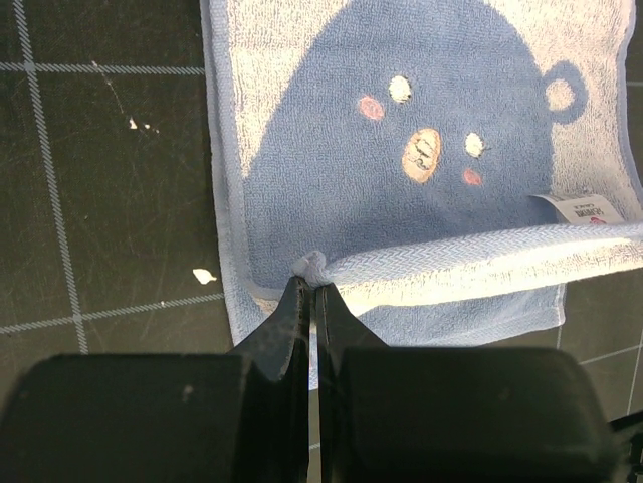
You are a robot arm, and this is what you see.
Q: Which is nearer in depth, pixel x=585, y=305 or pixel x=417, y=225?
A: Pixel x=417, y=225.
Q: Please tell me the depth of pixel x=24, y=97 as seen from the camera.
A: 157mm.
Q: Depth of pixel x=383, y=192 from the viewer?
A: 211mm.
Q: Along the viewing direction, how far away is pixel x=206, y=36?
A: 175mm.
Q: camera to pixel x=93, y=25 distance pls
A: 160mm.
Q: Distance of pixel x=585, y=305 relative to pixel x=417, y=225?
A: 190mm.
Q: In this picture, how far from the camera is pixel x=50, y=252?
A: 172mm.
Q: I'd like to know the distance between pixel x=206, y=36 and pixel x=24, y=97.
A: 78mm.
